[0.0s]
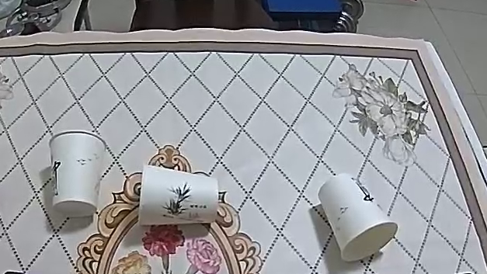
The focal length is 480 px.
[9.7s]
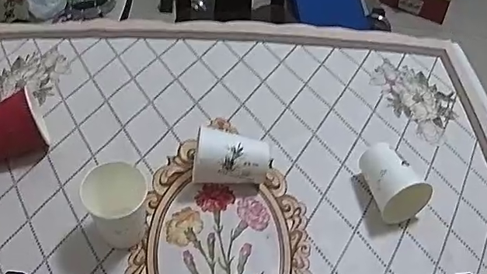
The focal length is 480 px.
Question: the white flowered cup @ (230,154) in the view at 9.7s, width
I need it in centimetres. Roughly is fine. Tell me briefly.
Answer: About 6 centimeters, judging by the image.

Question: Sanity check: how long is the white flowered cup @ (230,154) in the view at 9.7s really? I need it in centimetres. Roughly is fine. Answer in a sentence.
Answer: I'd put the white flowered cup @ (230,154) in the view at 9.7s at 10 centimeters.

